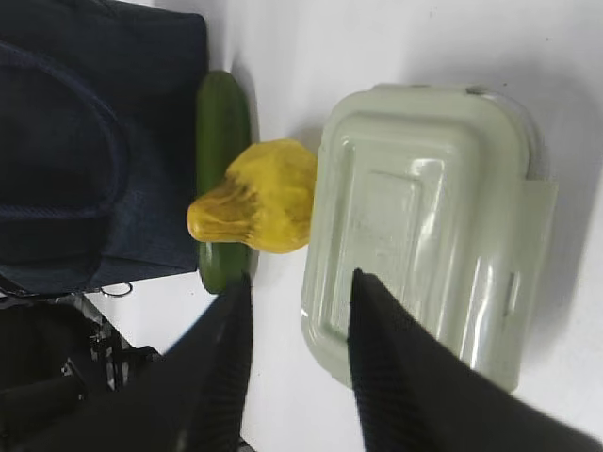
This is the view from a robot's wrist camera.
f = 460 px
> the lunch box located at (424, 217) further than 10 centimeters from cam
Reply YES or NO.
YES
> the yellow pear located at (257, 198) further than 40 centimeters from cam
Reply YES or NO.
NO
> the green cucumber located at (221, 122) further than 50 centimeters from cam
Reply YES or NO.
NO
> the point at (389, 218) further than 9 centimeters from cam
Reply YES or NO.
YES
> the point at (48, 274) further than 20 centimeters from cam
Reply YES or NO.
YES
